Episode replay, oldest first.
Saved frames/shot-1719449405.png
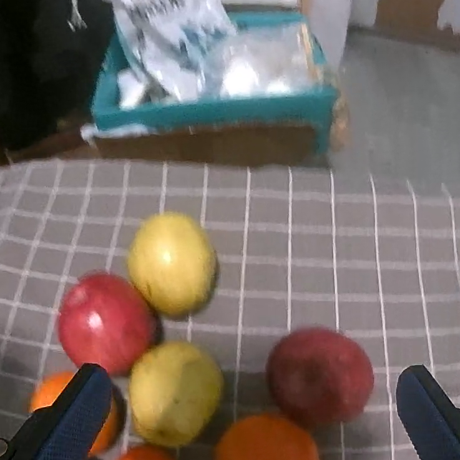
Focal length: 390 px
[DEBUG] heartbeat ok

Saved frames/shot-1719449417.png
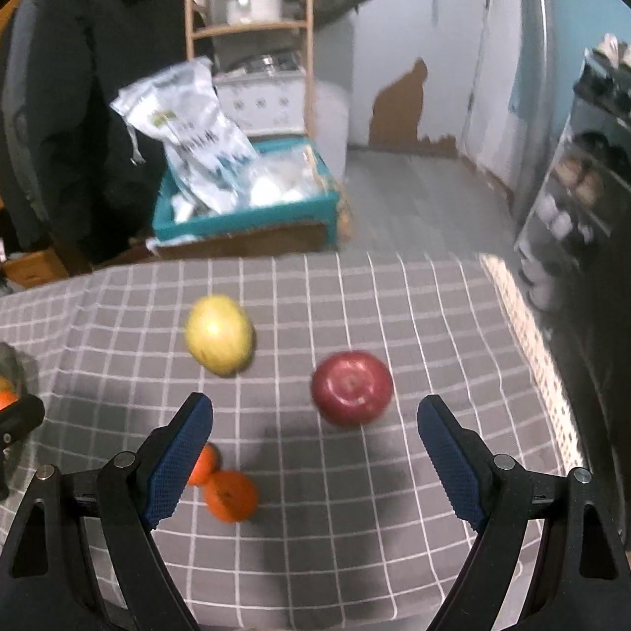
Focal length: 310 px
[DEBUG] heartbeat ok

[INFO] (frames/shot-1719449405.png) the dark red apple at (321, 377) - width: 71 mm
